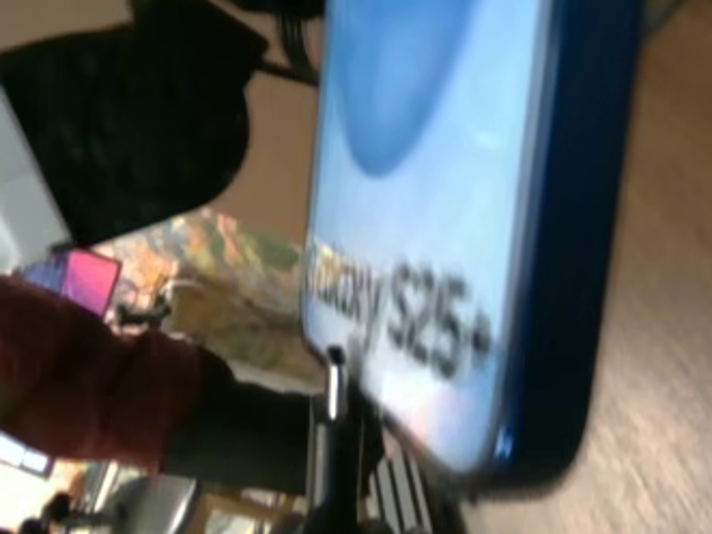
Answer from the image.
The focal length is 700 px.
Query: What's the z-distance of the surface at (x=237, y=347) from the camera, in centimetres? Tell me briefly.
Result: 244.4 cm from the camera.
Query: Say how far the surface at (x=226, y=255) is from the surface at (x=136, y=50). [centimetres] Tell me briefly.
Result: About 254.9 cm, straight-line.
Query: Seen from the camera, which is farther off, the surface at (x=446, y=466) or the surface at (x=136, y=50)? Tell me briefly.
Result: The surface at (x=136, y=50) is deeper.
